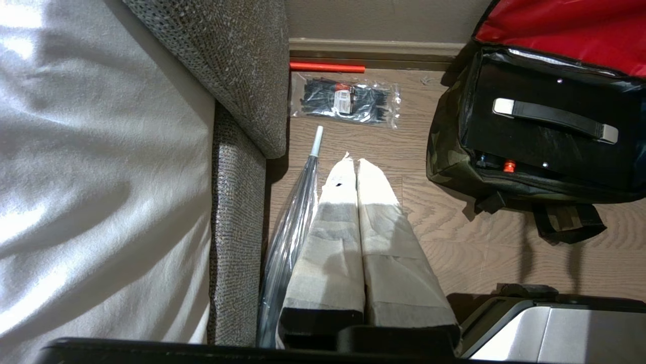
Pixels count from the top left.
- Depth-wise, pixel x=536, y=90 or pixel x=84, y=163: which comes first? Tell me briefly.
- It's pixel x=84, y=163.
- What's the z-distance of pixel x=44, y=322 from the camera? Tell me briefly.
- 5.8 inches, roughly.
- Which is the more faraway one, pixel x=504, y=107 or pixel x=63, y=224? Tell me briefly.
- That would be pixel x=504, y=107.
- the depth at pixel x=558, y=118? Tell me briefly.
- It's 19.8 inches away.
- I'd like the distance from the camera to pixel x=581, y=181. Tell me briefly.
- The camera is 20.0 inches from pixel x=581, y=181.
